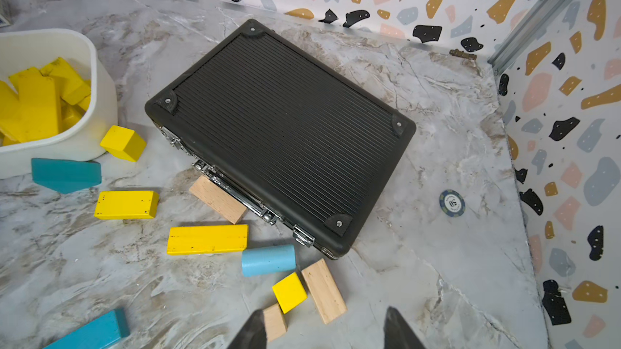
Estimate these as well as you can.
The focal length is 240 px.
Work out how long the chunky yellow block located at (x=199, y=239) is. ~0.090m
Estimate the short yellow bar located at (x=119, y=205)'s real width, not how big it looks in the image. ~0.032m
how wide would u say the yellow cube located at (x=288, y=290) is ~0.030m
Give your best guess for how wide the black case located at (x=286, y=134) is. ~0.289m
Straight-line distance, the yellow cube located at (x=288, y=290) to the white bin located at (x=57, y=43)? ~0.424m
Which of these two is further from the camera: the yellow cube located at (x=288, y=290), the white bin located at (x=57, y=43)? the white bin
